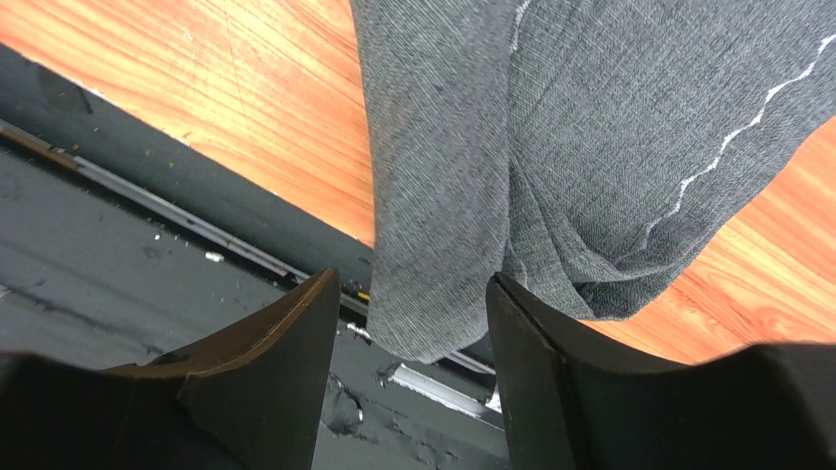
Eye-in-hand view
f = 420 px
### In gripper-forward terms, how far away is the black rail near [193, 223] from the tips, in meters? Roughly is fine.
The black rail near [193, 223]: 0.05 m.

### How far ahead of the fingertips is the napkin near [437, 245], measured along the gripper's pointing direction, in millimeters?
Approx. 11 mm.

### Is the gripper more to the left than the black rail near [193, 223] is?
No.

